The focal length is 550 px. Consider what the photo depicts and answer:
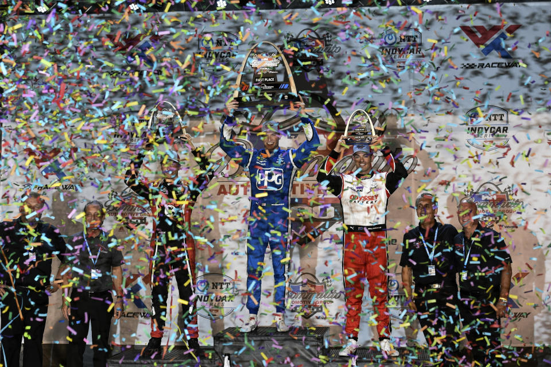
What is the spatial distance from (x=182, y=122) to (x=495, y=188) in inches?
129

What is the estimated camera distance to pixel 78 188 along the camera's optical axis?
19.5 ft

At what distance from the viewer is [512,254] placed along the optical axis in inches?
218

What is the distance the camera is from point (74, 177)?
5965 millimetres

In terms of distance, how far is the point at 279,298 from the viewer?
5098 millimetres

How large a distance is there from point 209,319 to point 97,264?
1.30 metres

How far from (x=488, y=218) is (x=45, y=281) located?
14.4ft

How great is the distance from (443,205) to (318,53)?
205 cm

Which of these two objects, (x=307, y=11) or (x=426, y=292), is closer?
(x=426, y=292)

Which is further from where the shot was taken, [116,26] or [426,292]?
[116,26]

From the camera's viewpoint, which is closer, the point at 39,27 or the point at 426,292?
the point at 426,292

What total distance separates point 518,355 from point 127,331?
3934mm

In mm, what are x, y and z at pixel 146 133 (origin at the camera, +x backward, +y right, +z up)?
(-5883, -1384, 531)

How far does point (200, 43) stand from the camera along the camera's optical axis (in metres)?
5.92

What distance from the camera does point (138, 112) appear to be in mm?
5945

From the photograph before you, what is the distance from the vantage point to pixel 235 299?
18.7 feet

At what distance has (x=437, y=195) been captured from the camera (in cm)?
563

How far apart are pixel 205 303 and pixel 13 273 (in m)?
1.88

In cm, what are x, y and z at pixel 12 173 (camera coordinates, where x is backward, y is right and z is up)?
(-599, -286, 11)

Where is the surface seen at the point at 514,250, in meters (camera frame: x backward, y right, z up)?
(-5.54, 2.41, -0.67)

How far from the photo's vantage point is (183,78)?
5902 millimetres
